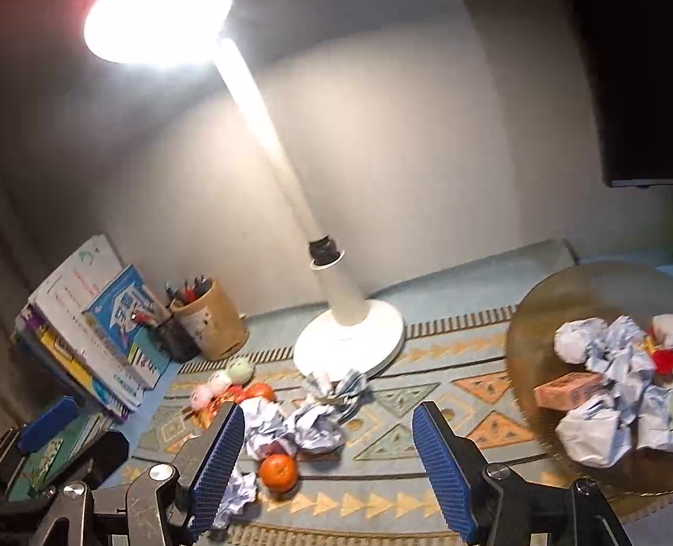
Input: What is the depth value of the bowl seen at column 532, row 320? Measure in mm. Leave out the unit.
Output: 281
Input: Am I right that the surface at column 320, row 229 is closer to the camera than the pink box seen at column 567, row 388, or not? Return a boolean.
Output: False
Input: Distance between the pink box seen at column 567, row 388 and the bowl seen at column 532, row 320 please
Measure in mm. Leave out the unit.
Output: 88
